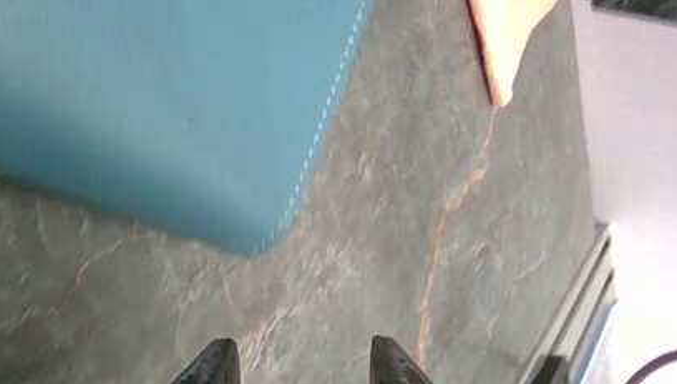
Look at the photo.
Which object lies further away from the lens, point (344, 178) or point (633, 177)?

Point (633, 177).

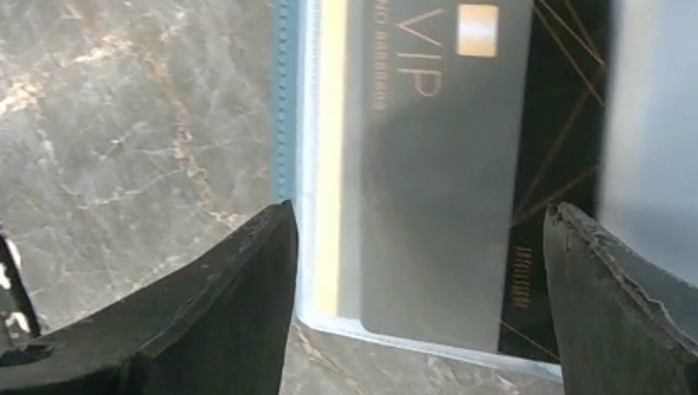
Which object lies further away from the lens, point (195, 345) or point (108, 140)?

Point (108, 140).

